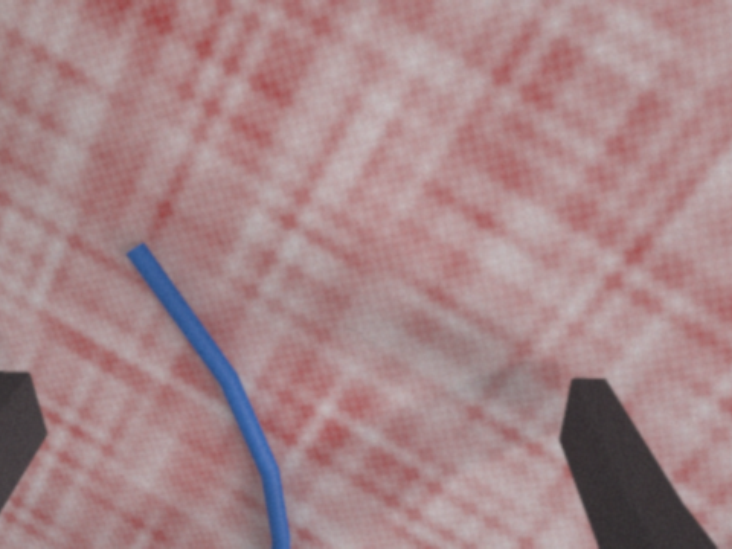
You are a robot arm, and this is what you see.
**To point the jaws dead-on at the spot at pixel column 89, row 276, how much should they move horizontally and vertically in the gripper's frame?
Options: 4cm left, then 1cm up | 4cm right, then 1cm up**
4cm left, then 1cm up

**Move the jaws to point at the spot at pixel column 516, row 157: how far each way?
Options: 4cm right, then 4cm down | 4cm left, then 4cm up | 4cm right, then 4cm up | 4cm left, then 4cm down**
4cm right, then 4cm up

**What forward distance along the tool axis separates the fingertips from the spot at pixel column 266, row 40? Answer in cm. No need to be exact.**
3cm

